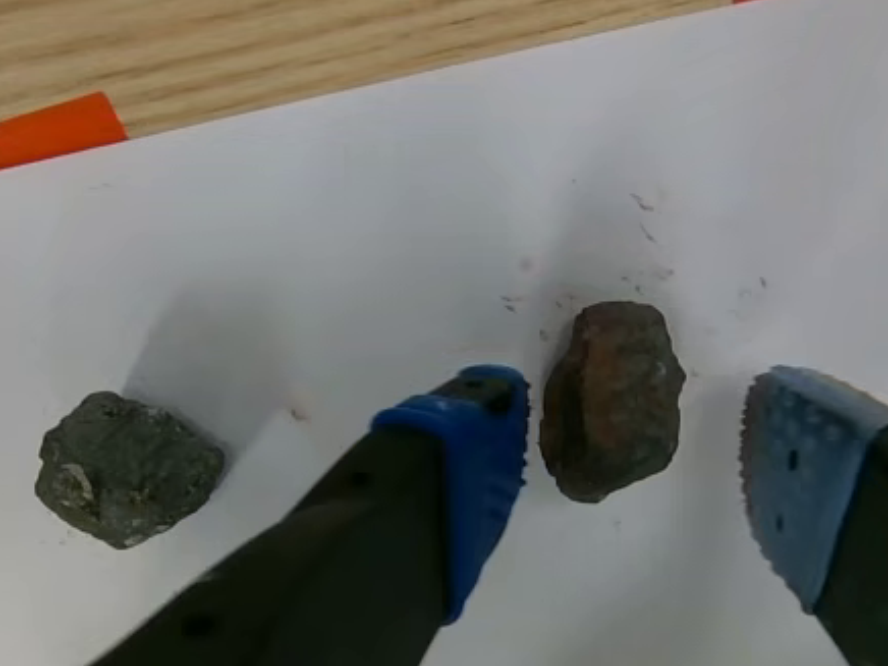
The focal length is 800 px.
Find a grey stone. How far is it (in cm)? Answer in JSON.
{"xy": [125, 469], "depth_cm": 10.8}
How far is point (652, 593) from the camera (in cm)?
14.4
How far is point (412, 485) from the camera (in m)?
0.10
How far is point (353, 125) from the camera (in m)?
0.11
